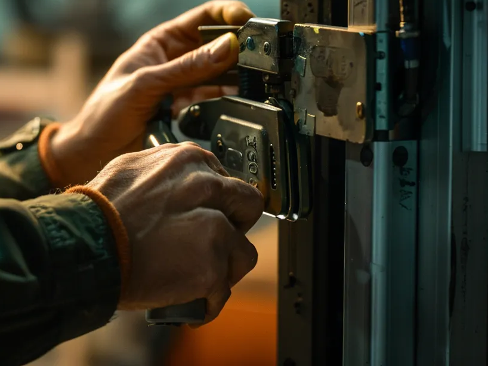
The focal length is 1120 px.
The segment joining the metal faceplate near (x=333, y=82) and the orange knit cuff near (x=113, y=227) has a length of 0.197 metres.
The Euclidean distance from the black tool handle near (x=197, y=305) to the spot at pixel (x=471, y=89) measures 0.248 metres.
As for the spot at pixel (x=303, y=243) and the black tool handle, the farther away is the spot at pixel (x=303, y=243).
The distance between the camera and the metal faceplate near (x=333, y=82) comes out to 0.816 metres.
